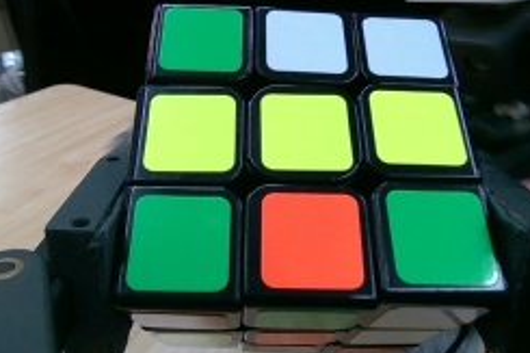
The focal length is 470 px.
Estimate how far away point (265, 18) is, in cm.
9.8
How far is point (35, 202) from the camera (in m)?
0.40
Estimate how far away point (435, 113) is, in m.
0.09
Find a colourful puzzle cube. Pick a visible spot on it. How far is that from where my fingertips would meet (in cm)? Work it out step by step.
Where the fingertips would meet: pixel (281, 179), depth ≈ 11.2 cm
Colourful puzzle cube: pixel (306, 157), depth ≈ 8.5 cm
Ahead = object depth − fingertip depth = 8.5 − 11.2 = -2.7 cm
Right of the fingertips ≈ 0.2 cm
Down from the fingertips ≈ -0.5 cm
Distance = √(ahead² + right² + down²) = √((-2.7)² + 0.2² + (-0.5)²) = 2.8 cm
